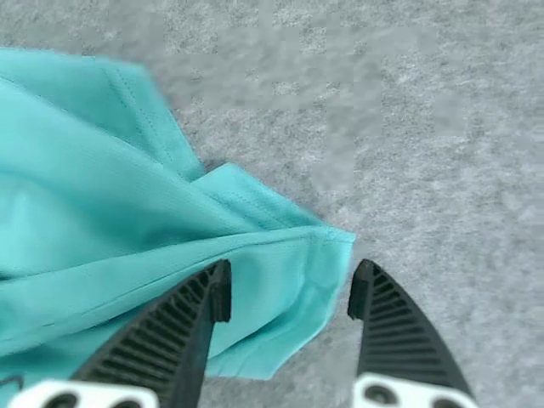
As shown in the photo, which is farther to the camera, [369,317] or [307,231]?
[307,231]

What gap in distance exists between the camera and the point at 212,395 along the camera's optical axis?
17.1cm

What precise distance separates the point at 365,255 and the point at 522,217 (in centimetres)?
6.9

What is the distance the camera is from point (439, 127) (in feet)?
0.581

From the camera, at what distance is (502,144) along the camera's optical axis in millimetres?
172

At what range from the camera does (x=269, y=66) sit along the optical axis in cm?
19.0

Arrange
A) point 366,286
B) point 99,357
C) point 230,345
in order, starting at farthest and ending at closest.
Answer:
point 230,345
point 366,286
point 99,357

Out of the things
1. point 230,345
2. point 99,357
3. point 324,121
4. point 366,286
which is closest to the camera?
point 99,357

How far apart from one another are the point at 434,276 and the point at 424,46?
4.21 inches

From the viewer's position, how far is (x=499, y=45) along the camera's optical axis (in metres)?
0.178

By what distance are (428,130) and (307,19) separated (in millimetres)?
81

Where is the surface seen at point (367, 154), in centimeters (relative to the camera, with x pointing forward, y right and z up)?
(18.0, 4.2, 2.4)

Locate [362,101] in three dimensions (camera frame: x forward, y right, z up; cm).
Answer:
(18.0, 4.0, 4.8)

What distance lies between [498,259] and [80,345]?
0.564ft

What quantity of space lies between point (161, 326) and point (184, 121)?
4.85 inches

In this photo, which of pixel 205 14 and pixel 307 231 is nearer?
pixel 307 231

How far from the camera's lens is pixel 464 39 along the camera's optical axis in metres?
0.180

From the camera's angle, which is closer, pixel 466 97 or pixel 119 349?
pixel 119 349

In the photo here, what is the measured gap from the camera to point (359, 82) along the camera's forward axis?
0.594 ft

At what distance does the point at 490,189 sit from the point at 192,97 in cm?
14.7

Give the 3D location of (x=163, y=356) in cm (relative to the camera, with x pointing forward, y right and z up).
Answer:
(8.6, -2.6, -3.4)

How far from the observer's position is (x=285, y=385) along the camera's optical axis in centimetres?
16.8

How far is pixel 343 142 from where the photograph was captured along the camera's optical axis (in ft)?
0.590
